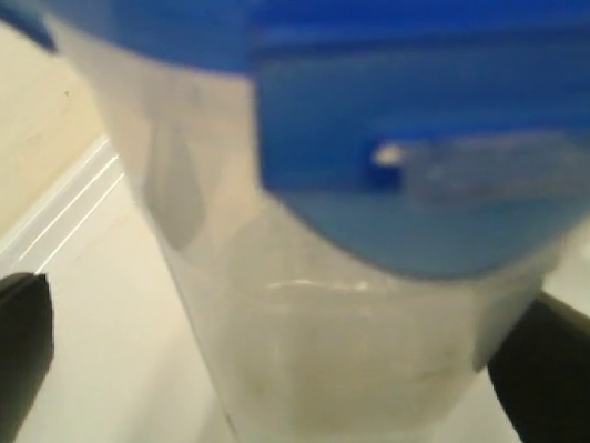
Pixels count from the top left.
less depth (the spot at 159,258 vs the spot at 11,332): The spot at 11,332.
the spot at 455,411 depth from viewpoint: 18.5 cm.
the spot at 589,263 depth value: 21.6 cm.
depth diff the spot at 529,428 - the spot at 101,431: -8.6 cm.
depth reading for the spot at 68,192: 24.6 cm.
